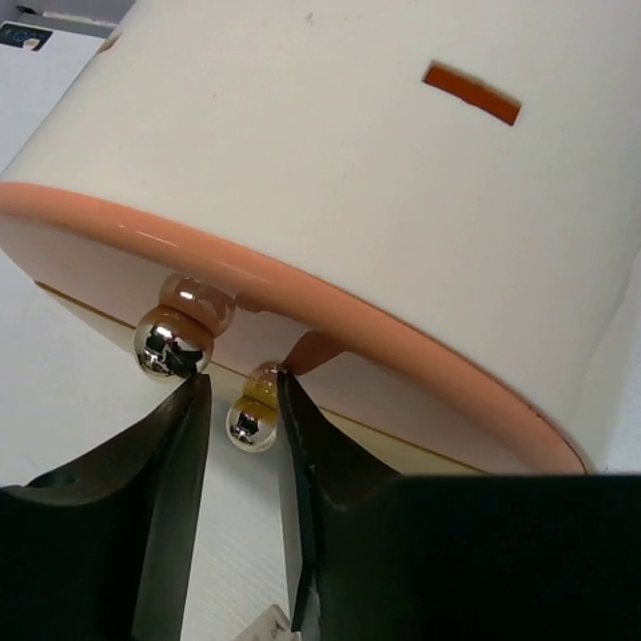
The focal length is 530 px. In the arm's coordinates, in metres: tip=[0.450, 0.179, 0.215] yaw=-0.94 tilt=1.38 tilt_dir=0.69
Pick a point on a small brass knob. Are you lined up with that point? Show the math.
Small brass knob: at (174, 347)
Going straight down, the gripper lands at: (356, 500)
Error right in the image ≈ -0.012 m
Error up in the image ≈ 0.005 m
Image right, in the arm's axes = (cos(yaw), sin(yaw)) = (cos(-0.94), sin(-0.94)) = (0.590, -0.808)
Image up, in the arm's axes = (-sin(yaw), cos(yaw)) = (0.808, 0.590)
Move = error right * image right + error up * image up = -0.012 * (0.590, -0.808) + 0.005 * (0.808, 0.590) = (-0.003, 0.013) m
Goal = tip + move = (0.450, 0.179) + (-0.003, 0.013) = (0.447, 0.192) m
Distance to move = sqrt((-0.003)^2 + 0.013^2) = 0.013 m
Lined up (within 0.02 m)? 0.013 < 0.02, so yes
